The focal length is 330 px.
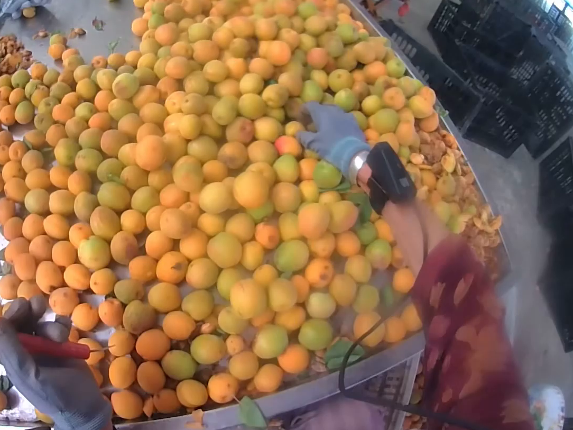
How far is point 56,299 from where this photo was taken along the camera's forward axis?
31.9 centimetres

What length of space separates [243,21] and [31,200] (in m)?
0.485

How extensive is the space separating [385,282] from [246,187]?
25.3cm

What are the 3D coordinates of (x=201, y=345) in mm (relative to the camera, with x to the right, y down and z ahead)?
(-94, 156, 352)

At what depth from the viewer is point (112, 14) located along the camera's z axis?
1.997ft

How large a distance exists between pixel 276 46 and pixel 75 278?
1.599 feet

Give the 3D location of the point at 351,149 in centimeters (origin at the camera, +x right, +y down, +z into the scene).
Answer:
(9.0, -8.6, 42.9)

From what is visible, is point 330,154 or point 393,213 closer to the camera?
point 393,213

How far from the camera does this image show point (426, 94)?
577 millimetres

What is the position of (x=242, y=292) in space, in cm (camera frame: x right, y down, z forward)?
(-4.8, 8.9, 36.0)

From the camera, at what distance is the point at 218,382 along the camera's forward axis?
343 mm

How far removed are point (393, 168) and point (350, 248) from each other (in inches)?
5.91

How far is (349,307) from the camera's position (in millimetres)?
446

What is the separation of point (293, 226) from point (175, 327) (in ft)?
0.671

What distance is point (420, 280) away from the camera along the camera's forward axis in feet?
1.095

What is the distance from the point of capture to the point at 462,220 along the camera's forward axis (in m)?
0.500

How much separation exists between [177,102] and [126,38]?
0.938ft

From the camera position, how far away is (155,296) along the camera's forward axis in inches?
14.40

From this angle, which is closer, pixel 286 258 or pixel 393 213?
pixel 393 213

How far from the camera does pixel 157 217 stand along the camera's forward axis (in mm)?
411
